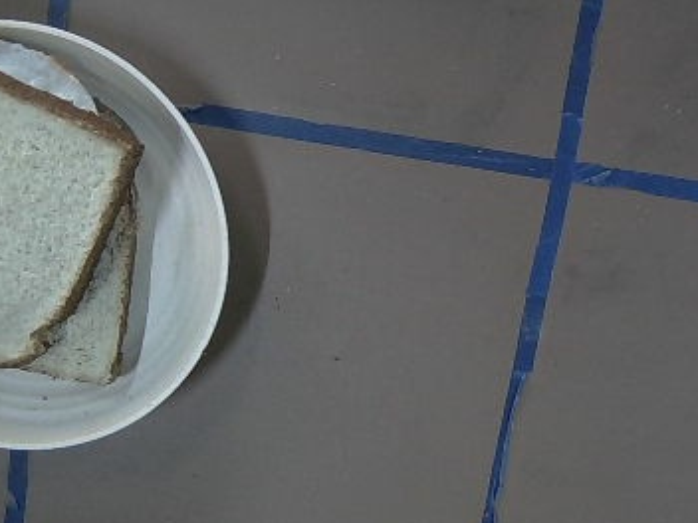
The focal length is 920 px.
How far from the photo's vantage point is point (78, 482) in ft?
1.569

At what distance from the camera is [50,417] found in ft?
1.510

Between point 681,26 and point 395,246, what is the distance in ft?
0.549

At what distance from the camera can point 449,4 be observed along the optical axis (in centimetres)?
42.8

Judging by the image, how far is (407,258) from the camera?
17.65 inches

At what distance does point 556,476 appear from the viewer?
1.516 feet

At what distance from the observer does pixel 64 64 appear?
42.4 cm

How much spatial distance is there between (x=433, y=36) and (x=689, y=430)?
233 millimetres

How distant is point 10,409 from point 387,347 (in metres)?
0.188

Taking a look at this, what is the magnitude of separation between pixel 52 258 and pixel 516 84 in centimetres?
22.6

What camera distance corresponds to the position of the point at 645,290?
0.444m

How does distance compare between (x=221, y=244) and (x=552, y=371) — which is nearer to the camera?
(x=221, y=244)

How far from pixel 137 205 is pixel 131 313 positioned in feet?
0.177

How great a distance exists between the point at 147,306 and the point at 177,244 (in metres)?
0.036

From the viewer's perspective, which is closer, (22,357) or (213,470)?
(22,357)

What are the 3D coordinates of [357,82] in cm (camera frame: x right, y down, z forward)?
(0.4, -8.4, 43.6)

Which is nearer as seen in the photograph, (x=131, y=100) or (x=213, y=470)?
(x=131, y=100)

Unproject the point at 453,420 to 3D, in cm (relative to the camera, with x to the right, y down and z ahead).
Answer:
(5.2, 8.1, 46.0)

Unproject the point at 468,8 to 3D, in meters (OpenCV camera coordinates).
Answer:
(0.055, -0.116, 0.427)

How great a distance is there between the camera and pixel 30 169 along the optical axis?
1.326ft

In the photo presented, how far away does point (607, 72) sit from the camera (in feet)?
1.405
